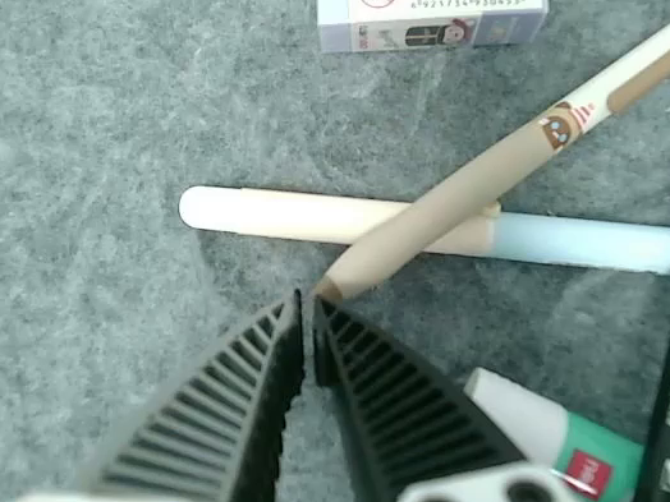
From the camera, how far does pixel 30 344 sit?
0.170 metres

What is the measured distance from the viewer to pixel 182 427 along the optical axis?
91 millimetres

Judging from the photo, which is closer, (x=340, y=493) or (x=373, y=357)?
(x=373, y=357)

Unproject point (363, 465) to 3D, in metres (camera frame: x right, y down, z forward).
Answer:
(0.004, 0.032, 0.087)

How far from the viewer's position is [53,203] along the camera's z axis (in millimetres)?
175

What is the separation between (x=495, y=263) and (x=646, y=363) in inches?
1.85

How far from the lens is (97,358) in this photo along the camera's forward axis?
16.7cm

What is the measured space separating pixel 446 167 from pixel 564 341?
58 mm

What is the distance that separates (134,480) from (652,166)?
0.149 m

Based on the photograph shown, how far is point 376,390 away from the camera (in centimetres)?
10.0

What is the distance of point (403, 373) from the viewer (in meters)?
0.105

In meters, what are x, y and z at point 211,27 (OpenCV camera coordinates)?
(-0.037, -0.068, 0.177)

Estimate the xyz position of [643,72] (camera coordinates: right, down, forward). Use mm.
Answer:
(82, -47, 149)

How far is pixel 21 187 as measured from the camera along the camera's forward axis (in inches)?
6.95

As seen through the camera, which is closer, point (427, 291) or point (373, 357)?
point (373, 357)

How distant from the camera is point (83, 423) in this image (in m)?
0.165

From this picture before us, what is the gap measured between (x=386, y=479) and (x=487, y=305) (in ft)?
0.281

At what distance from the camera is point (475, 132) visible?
16.4cm

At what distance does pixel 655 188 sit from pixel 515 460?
0.356 ft
